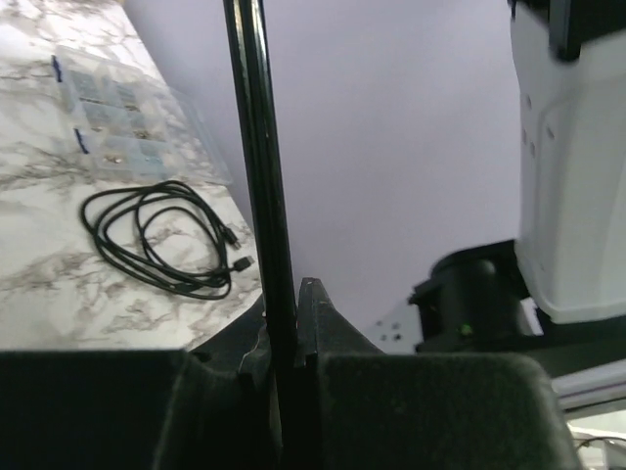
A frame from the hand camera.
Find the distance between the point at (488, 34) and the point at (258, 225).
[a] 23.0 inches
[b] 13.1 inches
a
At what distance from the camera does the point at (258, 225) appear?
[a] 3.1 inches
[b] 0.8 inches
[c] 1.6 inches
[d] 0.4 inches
a
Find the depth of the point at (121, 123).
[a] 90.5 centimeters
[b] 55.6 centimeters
b
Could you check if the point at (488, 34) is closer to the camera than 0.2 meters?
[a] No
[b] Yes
a
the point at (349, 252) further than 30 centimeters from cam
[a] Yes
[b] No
a
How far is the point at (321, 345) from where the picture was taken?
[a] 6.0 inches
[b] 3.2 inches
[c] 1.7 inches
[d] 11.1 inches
b
